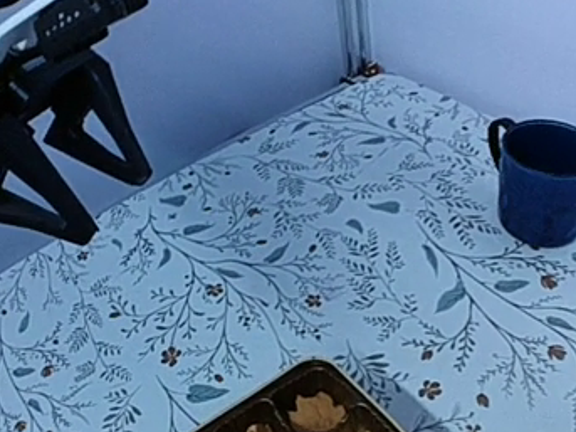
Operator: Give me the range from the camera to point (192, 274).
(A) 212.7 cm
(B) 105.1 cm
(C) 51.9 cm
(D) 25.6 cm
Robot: C
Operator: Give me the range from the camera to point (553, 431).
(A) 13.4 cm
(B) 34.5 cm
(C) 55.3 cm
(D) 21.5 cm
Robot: B
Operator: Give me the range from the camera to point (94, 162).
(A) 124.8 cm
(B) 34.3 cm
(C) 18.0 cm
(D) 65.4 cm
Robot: B
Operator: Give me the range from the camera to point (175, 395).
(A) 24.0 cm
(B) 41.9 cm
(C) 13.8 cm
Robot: B
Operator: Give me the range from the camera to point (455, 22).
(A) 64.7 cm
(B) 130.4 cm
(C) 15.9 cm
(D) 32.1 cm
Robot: A
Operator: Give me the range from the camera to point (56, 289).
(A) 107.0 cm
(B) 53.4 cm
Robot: B
